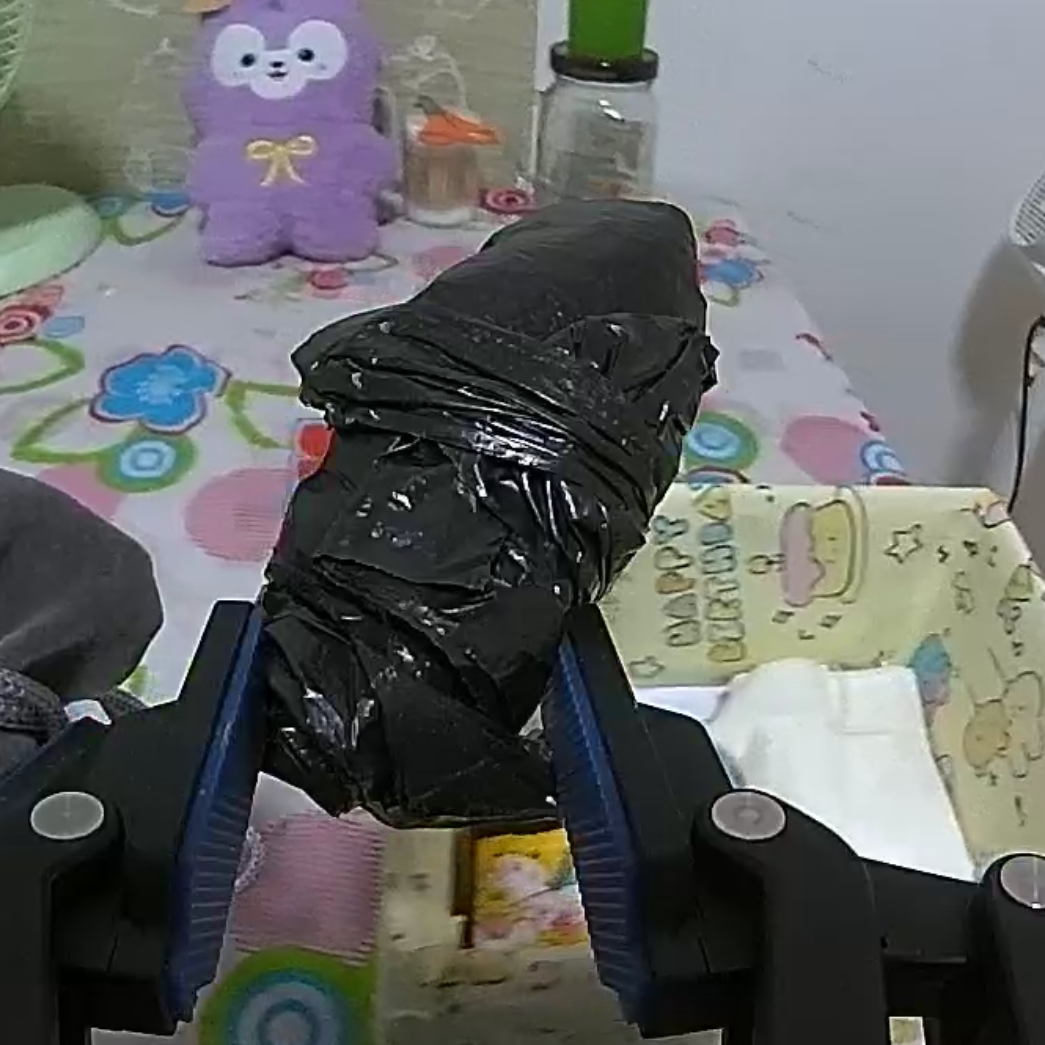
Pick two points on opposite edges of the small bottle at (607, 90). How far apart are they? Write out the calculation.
Physical size ≈ 6.9 cm
Opposite edges: (546, 87), (653, 93)
Apparent size = √((653 - 546)² + (93 - 87)²) = 107 px
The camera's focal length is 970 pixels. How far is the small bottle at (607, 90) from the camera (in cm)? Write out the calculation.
Depth = focal length × physical size / apparent size = 970 × 6.9 / 107 = 62.6 cm
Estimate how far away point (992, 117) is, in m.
0.72
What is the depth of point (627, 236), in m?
0.15
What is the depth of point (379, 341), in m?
0.13
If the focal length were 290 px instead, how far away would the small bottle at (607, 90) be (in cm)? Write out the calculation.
Depth = focal length × physical size / apparent size = 290 × 6.9 / 107 = 18.7 cm
